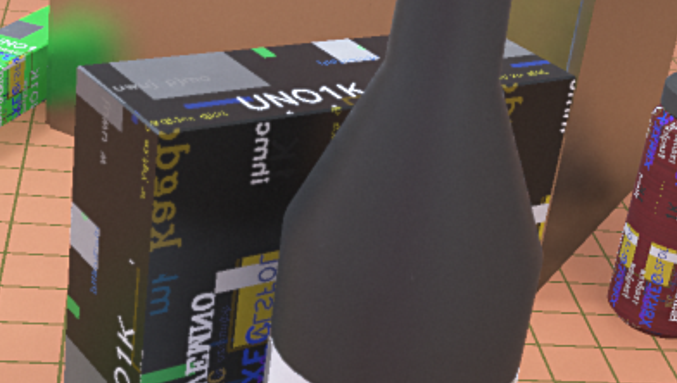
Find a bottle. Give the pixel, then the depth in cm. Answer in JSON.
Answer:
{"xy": [401, 301], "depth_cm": 36.4}

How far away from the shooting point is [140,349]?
436 mm

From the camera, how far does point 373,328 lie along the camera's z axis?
1.211ft

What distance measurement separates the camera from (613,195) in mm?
865

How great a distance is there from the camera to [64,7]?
2.766 ft

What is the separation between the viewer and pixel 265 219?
1.444ft

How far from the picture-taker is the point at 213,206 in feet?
1.40

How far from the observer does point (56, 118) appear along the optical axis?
87.6 centimetres
